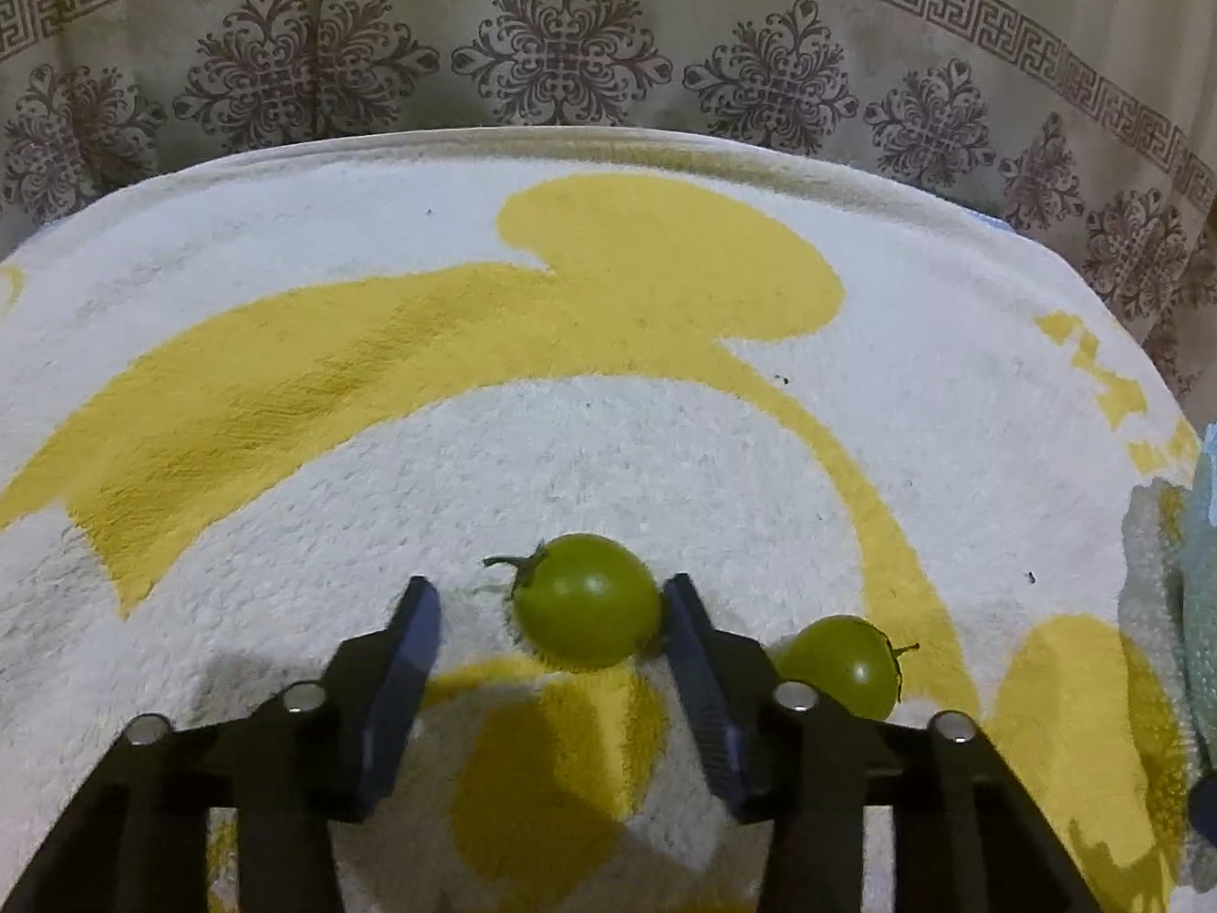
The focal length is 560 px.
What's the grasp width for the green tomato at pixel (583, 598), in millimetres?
Looks like 29 millimetres.

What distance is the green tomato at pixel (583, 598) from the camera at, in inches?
Its depth is about 4 inches.

